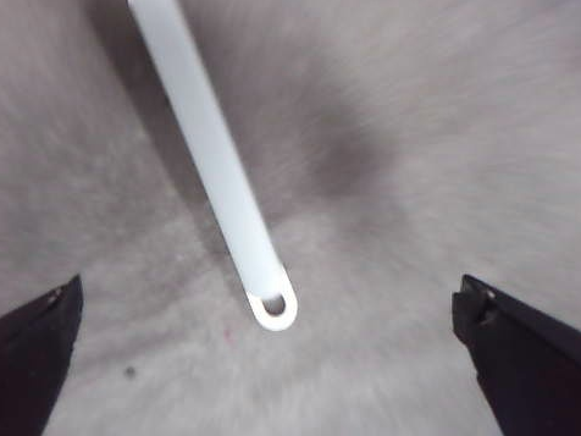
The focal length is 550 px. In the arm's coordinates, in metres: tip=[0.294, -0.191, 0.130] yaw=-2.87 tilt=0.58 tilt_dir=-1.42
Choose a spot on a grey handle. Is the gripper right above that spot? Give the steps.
Grey handle: at (203, 134)
Spot straight below the gripper: (252, 300)
Offset right in the picture ~ -0.023 m
Offset up in the picture ~ 0.074 m
Picture right, in the arm's axes = (cos(yaw), sin(yaw)) = (cos(-2.87), sin(-2.87)) = (-0.963, -0.268)
Picture up, in the arm's axes = (-sin(yaw), cos(yaw)) = (0.268, -0.963)
Move = offset right * picture right + offset up * picture up = -0.023 * (-0.963, -0.268) + 0.074 * (0.268, -0.963) = (0.042, -0.065) m
Goal = tip + move = (0.294, -0.191) + (0.042, -0.065) = (0.336, -0.256) m
Distance to move = sqrt(0.042**2 + (-0.065)**2) = 0.077 m
Lined up (within 0.02 m)? 0.077 >= 0.02, so no
